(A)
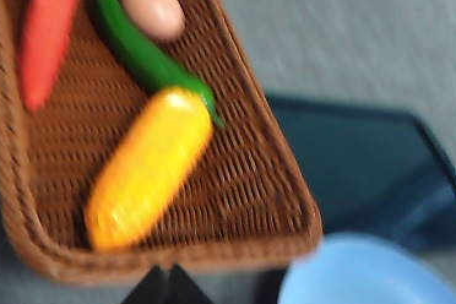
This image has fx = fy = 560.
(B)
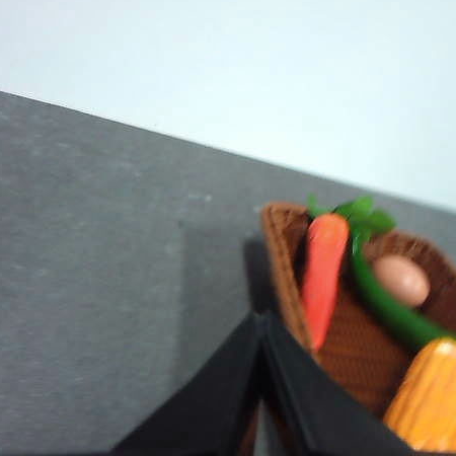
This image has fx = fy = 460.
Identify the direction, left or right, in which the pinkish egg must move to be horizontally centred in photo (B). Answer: Left
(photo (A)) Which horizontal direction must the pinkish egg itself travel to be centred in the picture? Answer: Right
